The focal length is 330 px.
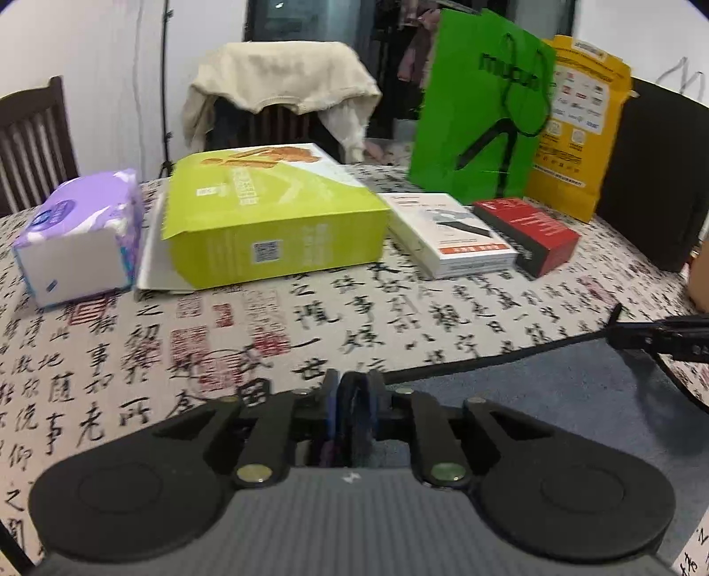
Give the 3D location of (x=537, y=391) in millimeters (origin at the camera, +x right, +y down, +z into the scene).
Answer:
(117, 61, 181)

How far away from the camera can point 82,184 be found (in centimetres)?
21.9

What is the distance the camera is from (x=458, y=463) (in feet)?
0.201

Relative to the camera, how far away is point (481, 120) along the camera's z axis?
1.175 feet

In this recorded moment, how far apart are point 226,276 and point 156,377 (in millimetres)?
92

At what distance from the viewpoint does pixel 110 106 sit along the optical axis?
2.851 feet

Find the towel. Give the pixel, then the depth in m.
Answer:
(554, 399), 0.176 m

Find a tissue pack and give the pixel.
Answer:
[80,239]

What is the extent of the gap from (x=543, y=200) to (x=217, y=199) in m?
0.531

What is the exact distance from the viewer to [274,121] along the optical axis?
1.030 metres

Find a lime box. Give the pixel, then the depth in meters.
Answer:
(266, 217), 0.220 meters

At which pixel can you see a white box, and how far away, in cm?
(448,235), 29.5 cm

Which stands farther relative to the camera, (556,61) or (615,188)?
(615,188)

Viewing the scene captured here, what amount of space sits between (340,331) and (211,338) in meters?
0.084

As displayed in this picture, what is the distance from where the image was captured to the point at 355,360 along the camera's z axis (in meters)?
0.200

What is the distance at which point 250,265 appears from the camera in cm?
23.3

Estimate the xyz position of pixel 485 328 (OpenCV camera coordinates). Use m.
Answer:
(0.099, 0.025, 0.235)

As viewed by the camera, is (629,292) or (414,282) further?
(629,292)

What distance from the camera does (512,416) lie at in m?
0.079

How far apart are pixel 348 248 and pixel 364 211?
0.034 metres

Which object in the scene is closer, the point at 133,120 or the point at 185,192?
the point at 185,192
